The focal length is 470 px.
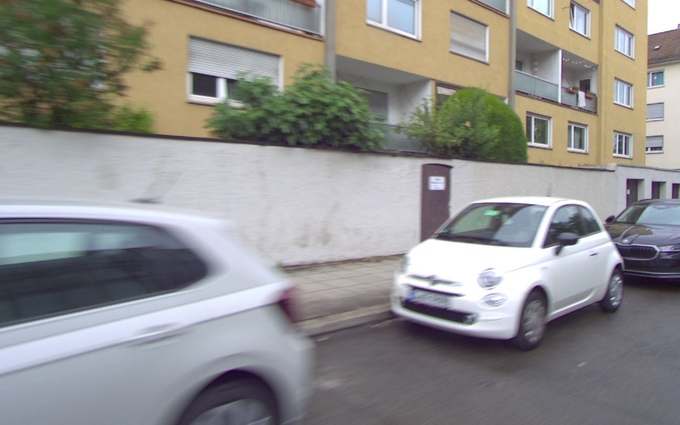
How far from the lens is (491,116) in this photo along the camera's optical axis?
13.0 meters

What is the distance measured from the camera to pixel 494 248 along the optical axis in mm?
4814

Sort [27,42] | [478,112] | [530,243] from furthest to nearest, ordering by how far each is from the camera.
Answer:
[478,112]
[27,42]
[530,243]

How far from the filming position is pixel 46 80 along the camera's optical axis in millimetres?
5382

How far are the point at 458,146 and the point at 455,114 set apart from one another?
0.78m

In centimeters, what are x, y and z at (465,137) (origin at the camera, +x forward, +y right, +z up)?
(1123, 302, 174)

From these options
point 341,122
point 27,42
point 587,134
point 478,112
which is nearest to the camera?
point 27,42

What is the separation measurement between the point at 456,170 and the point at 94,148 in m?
7.67

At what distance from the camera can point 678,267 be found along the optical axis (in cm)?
741

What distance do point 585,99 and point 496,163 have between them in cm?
1397

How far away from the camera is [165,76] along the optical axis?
9918mm

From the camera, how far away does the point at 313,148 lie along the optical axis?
8.38m

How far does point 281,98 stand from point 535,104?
49.9ft

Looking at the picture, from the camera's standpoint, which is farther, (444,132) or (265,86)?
(444,132)

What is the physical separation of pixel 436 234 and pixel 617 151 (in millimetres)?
24470

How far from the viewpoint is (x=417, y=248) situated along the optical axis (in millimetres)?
5367

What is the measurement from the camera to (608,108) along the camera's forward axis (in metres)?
24.0

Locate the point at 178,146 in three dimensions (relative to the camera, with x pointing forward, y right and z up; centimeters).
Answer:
(689, -232, 92)

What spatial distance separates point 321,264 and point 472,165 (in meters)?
5.22

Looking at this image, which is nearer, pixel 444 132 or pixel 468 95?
pixel 444 132

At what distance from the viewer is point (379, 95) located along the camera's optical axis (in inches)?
625

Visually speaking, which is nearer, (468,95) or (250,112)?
(250,112)

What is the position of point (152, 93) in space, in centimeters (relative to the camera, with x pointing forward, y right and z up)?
(979, -383, 235)
